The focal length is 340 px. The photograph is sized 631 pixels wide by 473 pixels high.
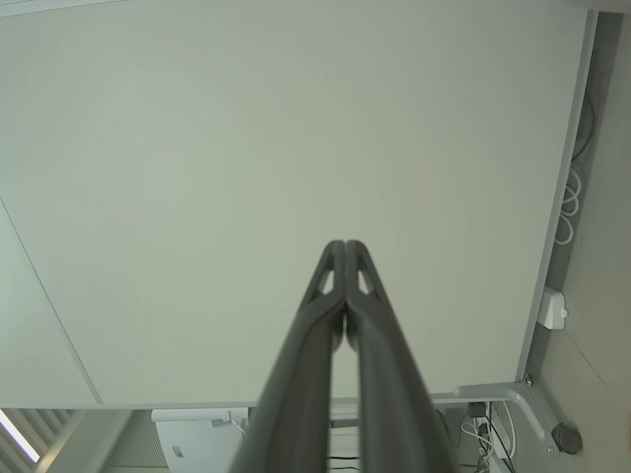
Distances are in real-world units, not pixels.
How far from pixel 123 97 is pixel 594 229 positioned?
941 mm

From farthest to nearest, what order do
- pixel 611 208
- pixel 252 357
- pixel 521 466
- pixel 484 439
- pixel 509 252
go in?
pixel 484 439 → pixel 521 466 → pixel 252 357 → pixel 509 252 → pixel 611 208

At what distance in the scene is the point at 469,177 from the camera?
634 mm

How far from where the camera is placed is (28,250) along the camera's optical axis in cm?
77.4

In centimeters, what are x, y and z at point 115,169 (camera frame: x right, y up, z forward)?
(-38.5, 12.9, 67.9)

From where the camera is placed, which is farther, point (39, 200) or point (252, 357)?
point (252, 357)

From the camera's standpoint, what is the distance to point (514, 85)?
0.557 m

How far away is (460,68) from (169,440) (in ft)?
4.518

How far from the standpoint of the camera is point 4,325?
34.73 inches

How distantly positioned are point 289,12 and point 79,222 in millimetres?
590

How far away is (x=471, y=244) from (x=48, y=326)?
3.375 ft

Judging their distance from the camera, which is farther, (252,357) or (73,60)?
(252,357)

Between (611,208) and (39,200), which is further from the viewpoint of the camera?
(39,200)

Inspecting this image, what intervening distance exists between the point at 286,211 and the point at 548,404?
0.859 meters

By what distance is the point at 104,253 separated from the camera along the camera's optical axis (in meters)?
0.764

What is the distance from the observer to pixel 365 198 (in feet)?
2.198

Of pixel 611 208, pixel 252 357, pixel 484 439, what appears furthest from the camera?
pixel 484 439

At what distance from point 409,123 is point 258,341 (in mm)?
616

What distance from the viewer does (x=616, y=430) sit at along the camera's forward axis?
1.922 ft

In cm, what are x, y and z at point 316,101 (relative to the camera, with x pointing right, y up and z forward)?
(0.1, 24.1, 59.7)

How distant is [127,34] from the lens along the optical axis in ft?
1.884

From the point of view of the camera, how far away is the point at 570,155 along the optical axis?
0.600m

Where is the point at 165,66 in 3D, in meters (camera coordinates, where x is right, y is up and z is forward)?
(-0.257, 0.291, 0.592)
